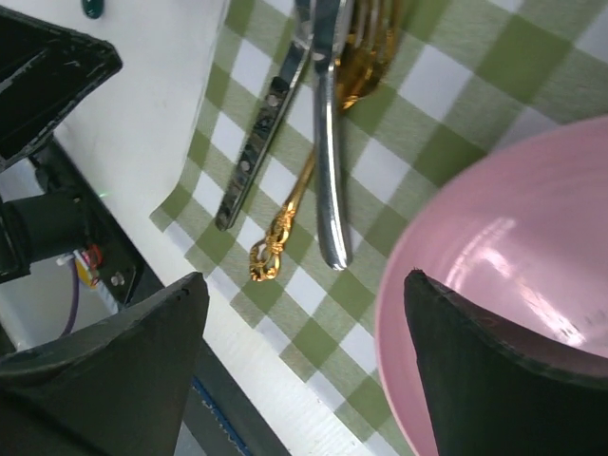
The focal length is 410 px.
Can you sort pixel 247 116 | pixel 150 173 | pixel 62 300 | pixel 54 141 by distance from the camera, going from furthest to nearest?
pixel 62 300 > pixel 54 141 > pixel 150 173 > pixel 247 116

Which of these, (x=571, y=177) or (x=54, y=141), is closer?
(x=571, y=177)

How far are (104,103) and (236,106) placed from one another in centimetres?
16.6

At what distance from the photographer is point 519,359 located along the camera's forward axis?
0.241ft

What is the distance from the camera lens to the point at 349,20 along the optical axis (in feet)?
0.636

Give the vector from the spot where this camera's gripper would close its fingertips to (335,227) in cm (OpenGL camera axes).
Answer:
(1.6, 1.9, -7.7)

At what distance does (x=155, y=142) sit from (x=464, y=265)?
250 millimetres

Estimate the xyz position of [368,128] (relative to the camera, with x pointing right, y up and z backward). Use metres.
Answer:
(0.032, 0.049, -0.205)

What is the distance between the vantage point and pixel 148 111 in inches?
12.54

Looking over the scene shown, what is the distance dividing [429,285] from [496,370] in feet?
0.161

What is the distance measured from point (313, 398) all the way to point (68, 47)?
250 millimetres

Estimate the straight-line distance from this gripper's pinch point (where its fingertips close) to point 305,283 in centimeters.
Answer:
11.2

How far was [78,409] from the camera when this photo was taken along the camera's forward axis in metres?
0.067

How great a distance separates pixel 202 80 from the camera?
272mm

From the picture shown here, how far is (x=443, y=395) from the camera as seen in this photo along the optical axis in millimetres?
110

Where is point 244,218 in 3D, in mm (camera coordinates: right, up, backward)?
(-40, 6, -281)

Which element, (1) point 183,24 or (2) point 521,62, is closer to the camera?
(2) point 521,62

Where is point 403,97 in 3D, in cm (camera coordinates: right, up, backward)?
(4.6, 6.0, -18.9)

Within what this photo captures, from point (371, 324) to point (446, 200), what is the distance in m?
0.100

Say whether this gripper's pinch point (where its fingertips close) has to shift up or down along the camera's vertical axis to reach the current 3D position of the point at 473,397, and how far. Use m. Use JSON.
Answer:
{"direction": "down", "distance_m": 0.018}

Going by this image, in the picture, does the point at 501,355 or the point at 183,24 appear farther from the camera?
the point at 183,24

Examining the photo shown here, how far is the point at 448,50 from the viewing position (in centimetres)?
17.2

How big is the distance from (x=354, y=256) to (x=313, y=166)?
0.056m

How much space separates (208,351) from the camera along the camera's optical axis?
1.178 feet

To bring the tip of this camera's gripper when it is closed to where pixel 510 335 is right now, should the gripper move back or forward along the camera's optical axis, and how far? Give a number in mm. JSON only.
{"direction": "back", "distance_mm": 62}

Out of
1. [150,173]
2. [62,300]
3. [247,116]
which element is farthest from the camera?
[62,300]

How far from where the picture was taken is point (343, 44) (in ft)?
0.642
